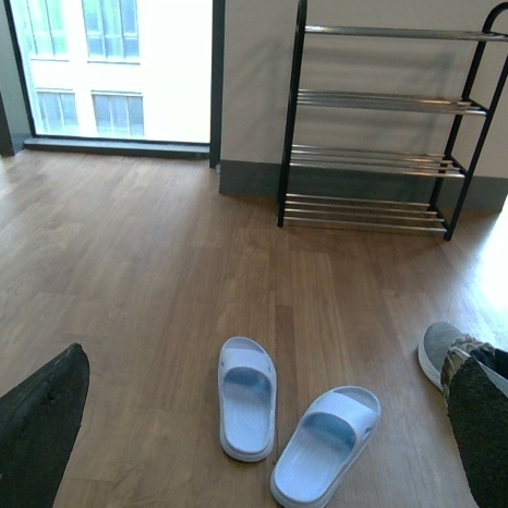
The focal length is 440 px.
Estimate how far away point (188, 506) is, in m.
0.580
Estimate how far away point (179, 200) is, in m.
1.389
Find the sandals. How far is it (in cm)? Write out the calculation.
Position in the image: (246, 396)
Edges: (219, 400), (276, 400)
Span in the image = 276 - 219 = 57 px
True span ~ 8.8 cm
Depth = focal length * true span / span in the image = 440 * 8.8 / 57 = 67.9 cm
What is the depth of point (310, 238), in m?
1.182
